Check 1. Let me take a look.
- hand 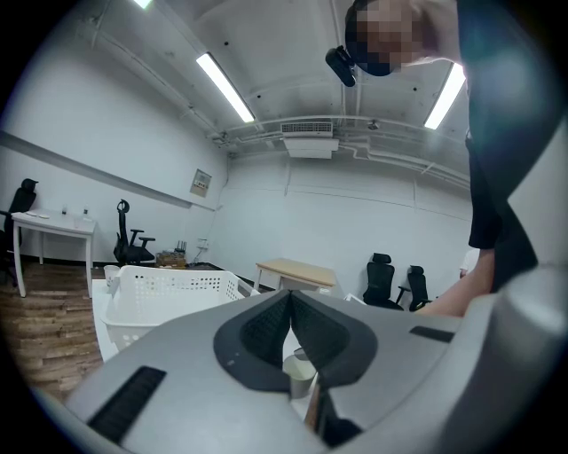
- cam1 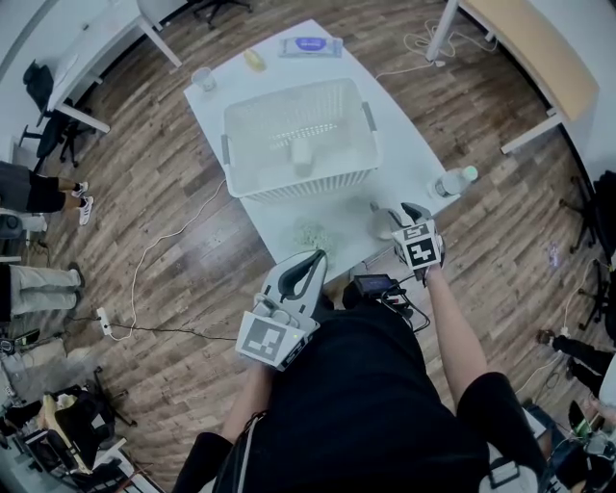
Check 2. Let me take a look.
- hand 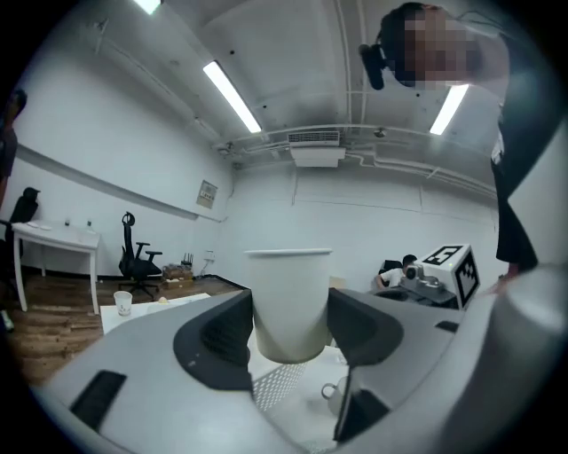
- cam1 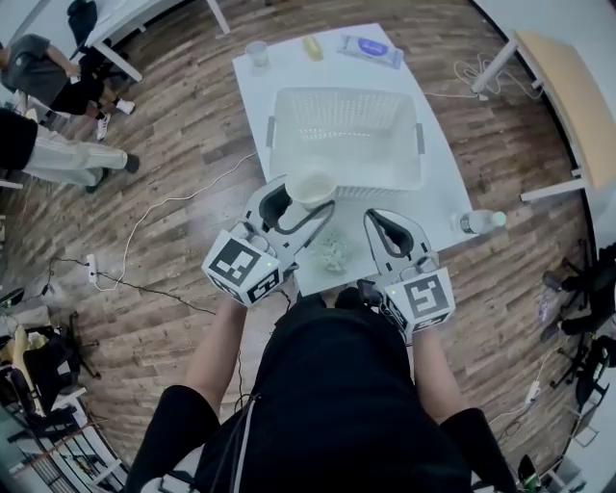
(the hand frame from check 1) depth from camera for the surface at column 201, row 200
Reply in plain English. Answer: Along the camera's viewing axis, the surface at column 201, row 200 is 2.78 meters out.
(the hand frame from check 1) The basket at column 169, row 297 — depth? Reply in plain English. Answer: The basket at column 169, row 297 has a depth from the camera of 0.31 meters.
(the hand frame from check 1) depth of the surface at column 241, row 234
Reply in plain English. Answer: The surface at column 241, row 234 is at a depth of 2.90 meters.
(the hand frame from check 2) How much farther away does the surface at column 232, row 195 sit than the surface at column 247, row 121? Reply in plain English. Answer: The distance from the camera to the surface at column 232, row 195 exceeds that to the surface at column 247, row 121 by 1.66 meters.
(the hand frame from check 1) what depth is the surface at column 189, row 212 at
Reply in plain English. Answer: The distance between the lens and the surface at column 189, row 212 is 2.57 meters.
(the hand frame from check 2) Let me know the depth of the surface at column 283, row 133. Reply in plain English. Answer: By my estimate, the surface at column 283, row 133 is 2.43 meters from the camera.
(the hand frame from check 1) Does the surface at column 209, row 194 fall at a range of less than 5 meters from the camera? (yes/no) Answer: yes
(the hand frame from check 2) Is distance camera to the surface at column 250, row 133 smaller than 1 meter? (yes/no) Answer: no
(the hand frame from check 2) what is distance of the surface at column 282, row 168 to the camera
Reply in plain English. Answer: The distance from the camera to the surface at column 282, row 168 is 2.98 meters.
